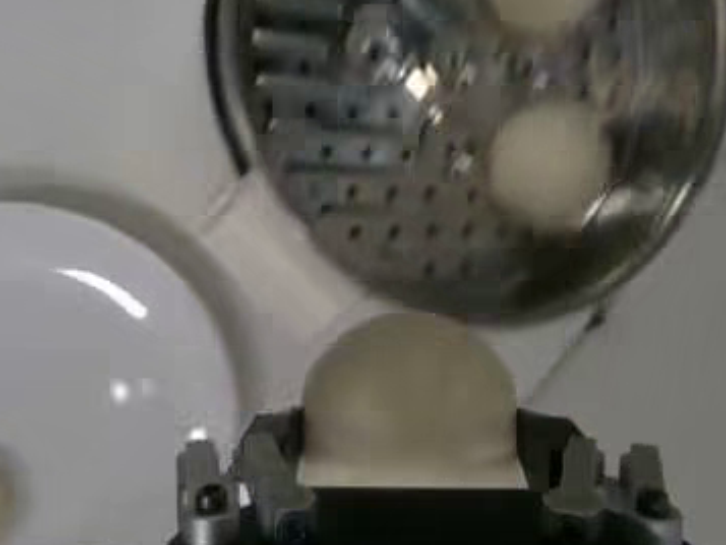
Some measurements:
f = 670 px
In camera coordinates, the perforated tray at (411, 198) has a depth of 41.3 cm.
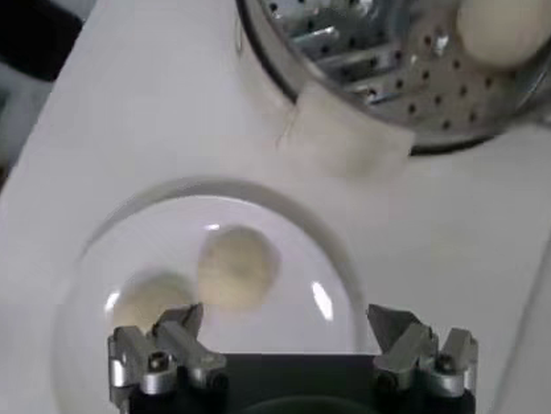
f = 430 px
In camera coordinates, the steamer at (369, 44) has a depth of 35.7 cm.
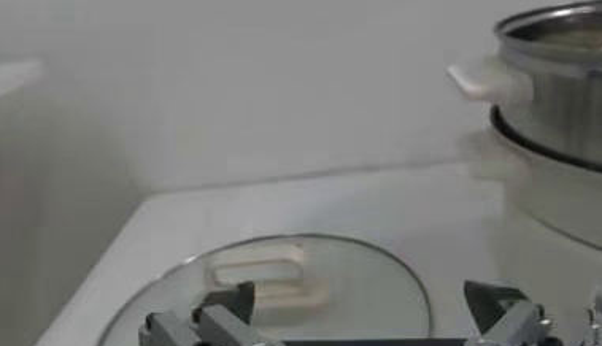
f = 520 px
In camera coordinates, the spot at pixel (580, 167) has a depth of 31.3 cm.
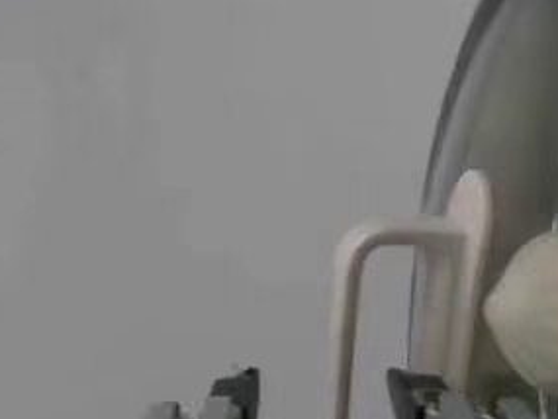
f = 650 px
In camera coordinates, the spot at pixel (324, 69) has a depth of 51.1 cm.
